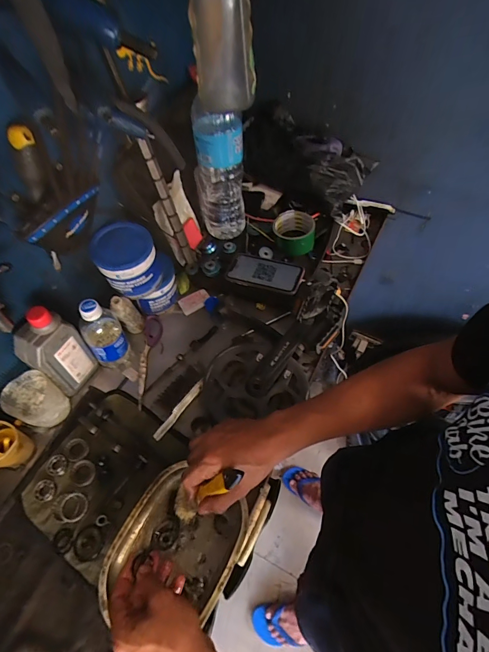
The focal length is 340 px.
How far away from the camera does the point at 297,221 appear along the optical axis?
73.9 cm

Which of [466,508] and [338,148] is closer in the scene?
[466,508]

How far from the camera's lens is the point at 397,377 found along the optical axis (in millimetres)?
425

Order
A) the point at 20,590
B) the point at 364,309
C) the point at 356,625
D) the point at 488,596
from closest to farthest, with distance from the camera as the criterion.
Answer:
the point at 488,596 < the point at 356,625 < the point at 20,590 < the point at 364,309

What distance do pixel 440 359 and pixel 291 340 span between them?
0.274 metres

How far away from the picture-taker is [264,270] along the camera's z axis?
70.1 cm

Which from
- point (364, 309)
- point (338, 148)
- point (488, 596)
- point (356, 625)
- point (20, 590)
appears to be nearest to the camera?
point (488, 596)

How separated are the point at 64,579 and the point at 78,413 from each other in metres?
0.233

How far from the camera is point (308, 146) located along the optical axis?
743 mm

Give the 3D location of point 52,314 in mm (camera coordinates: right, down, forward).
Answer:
(-291, -18, 520)

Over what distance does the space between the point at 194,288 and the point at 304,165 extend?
0.353m

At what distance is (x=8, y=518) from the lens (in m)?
0.511

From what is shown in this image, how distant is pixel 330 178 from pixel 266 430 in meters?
0.570

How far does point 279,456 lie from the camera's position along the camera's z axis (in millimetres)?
420

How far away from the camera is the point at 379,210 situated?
860mm

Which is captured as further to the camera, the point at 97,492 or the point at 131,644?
the point at 97,492

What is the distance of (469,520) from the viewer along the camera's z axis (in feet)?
0.733

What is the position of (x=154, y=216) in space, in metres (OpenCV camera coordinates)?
(-0.165, -0.200, 0.628)

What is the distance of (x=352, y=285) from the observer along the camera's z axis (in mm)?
757

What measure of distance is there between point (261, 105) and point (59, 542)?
0.916 meters

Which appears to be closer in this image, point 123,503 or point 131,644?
point 131,644

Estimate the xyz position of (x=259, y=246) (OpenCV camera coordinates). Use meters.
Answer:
(0.032, -0.177, 0.765)

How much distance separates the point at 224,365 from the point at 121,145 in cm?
39.6
